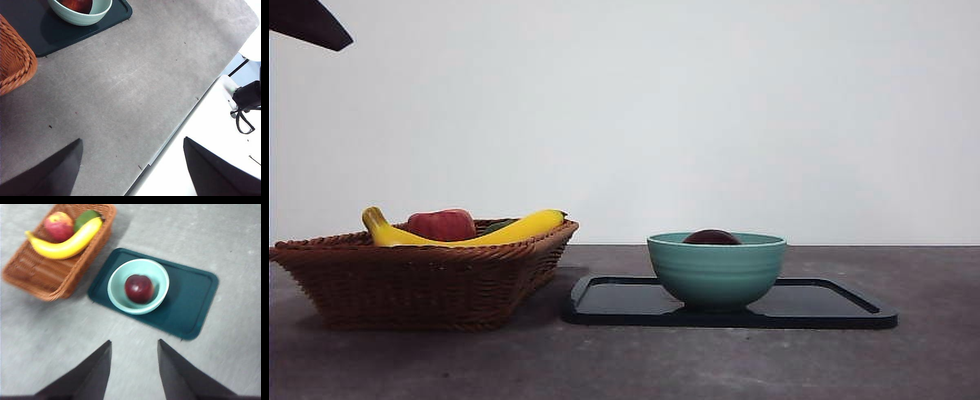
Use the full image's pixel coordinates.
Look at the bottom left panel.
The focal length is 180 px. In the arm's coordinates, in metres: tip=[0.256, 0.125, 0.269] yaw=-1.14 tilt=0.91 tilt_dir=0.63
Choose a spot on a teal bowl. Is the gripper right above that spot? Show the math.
Teal bowl: at (116, 296)
Spot straight below the gripper: (165, 384)
Gap right in the image ≈ -0.082 m
Gap up in the image ≈ 0.159 m
Image right, in the arm's axes = (cos(yaw), sin(yaw)) = (cos(-1.14), sin(-1.14)) = (0.418, -0.909)
Image up, in the arm's axes = (-sin(yaw), cos(yaw)) = (0.909, 0.418)
Move = gap right · image right + gap up · image up = -0.082 · (0.418, -0.909) + 0.159 · (0.909, 0.418) = (0.110, 0.141) m
Target = tip + move = (0.256, 0.125) + (0.110, 0.141) = (0.366, 0.266) m
Distance to move = √(0.110² + 0.141²) = 0.179 m
Lined up (within 0.02 m)? 0.179 ≥ 0.02, so no
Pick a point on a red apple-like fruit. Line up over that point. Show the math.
Red apple-like fruit: at (59, 225)
Spot straight below the gripper: (165, 384)
Gap right in the image ≈ -0.226 m
Gap up in the image ≈ 0.354 m
Image right, in the arm's axes = (cos(yaw), sin(yaw)) = (cos(-1.14), sin(-1.14)) = (0.418, -0.909)
Image up, in the arm's axes = (-sin(yaw), cos(yaw)) = (0.909, 0.418)
Move = gap right · image right + gap up · image up = -0.226 · (0.418, -0.909) + 0.354 · (0.909, 0.418) = (0.227, 0.353) m
Target = tip + move = (0.256, 0.125) + (0.227, 0.353) = (0.483, 0.478) m
Distance to move = √(0.227² + 0.353²) = 0.420 m
Lined up before the move (within 0.02 m)? 0.420 ≥ 0.02, so no
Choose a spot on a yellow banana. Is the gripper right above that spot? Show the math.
Yellow banana: at (65, 244)
Spot straight below the gripper: (165, 384)
Gap right in the image ≈ -0.212 m
Gap up in the image ≈ 0.307 m
Image right, in the arm's axes = (cos(yaw), sin(yaw)) = (cos(-1.14), sin(-1.14)) = (0.418, -0.909)
Image up, in the arm's axes = (-sin(yaw), cos(yaw)) = (0.909, 0.418)
Move = gap right · image right + gap up · image up = -0.212 · (0.418, -0.909) + 0.307 · (0.909, 0.418) = (0.190, 0.321) m
Target = tip + move = (0.256, 0.125) + (0.190, 0.321) = (0.446, 0.446) m
Distance to move = √(0.190² + 0.321²) = 0.373 m
Lined up (within 0.02 m)? 0.373 ≥ 0.02, so no
